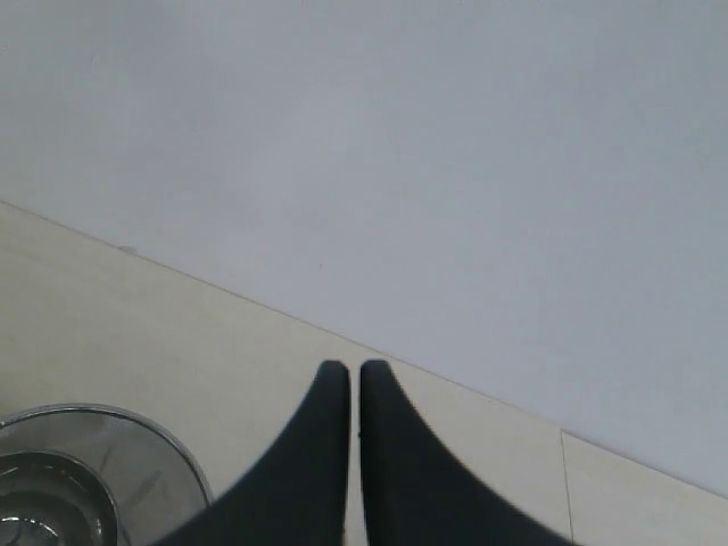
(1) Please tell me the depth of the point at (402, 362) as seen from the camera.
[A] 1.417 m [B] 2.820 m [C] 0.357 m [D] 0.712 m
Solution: D
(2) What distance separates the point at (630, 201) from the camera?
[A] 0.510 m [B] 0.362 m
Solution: A
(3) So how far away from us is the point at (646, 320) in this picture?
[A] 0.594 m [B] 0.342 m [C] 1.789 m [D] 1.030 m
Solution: A
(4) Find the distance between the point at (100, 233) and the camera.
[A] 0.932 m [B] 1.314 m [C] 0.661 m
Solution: C
